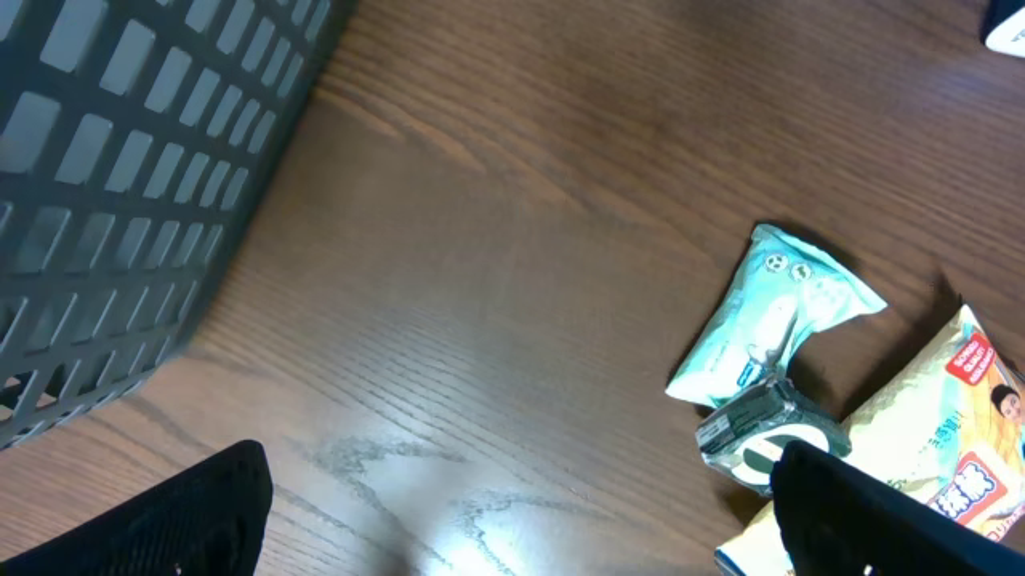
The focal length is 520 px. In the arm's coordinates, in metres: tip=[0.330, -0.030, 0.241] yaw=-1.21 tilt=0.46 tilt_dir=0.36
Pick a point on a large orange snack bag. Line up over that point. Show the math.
Large orange snack bag: at (934, 429)
Where the gripper would land: (514, 343)
Gap right in the image ≈ 0.238 m
Gap up in the image ≈ -0.042 m
Image right, in the arm's axes = (cos(yaw), sin(yaw)) = (cos(-1.21), sin(-1.21)) = (0.353, -0.936)
Image up, in the arm's axes = (-sin(yaw), cos(yaw)) = (0.936, 0.353)
Move = gap right × image right + gap up × image up = 0.238 × (0.353, -0.936) + (-0.042) × (0.936, 0.353) = (0.045, -0.238) m
New position = tip + move = (0.330, -0.030) + (0.045, -0.238) = (0.375, -0.268) m
Distance to move = √(0.045² + (-0.238)²) = 0.242 m
Lined up before the move (within 0.02 m)? 0.242 ≥ 0.02, so no
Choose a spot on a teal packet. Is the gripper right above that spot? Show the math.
Teal packet: at (795, 295)
Where the gripper would land: (514, 343)
Gap right in the image ≈ 0.168 m
Gap up in the image ≈ 0.034 m
Image right, in the arm's axes = (cos(yaw), sin(yaw)) = (cos(-1.21), sin(-1.21)) = (0.353, -0.936)
Image up, in the arm's axes = (-sin(yaw), cos(yaw)) = (0.936, 0.353)
Move = gap right × image right + gap up × image up = 0.168 × (0.353, -0.936) + 0.034 × (0.936, 0.353) = (0.091, -0.145) m
New position = tip + move = (0.330, -0.030) + (0.091, -0.145) = (0.421, -0.175) m
Distance to move = √(0.091² + (-0.145)²) = 0.171 m
Lined up (within 0.02 m)? 0.171 ≥ 0.02, so no
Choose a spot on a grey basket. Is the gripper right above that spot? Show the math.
Grey basket: at (154, 90)
Where the gripper would land: (514, 343)
Gap right in the image ≈ -0.136 m
Gap up in the image ≈ 0.108 m
Image right, in the arm's axes = (cos(yaw), sin(yaw)) = (cos(-1.21), sin(-1.21)) = (0.353, -0.936)
Image up, in the arm's axes = (-sin(yaw), cos(yaw)) = (0.936, 0.353)
Move = gap right × image right + gap up × image up = -0.136 × (0.353, -0.936) + 0.108 × (0.936, 0.353) = (0.053, 0.165) m
New position = tip + move = (0.330, -0.030) + (0.053, 0.165) = (0.383, 0.135) m
Distance to move = √(0.053² + 0.165²) = 0.173 m
Lined up (within 0.02 m)? 0.173 ≥ 0.02, so no
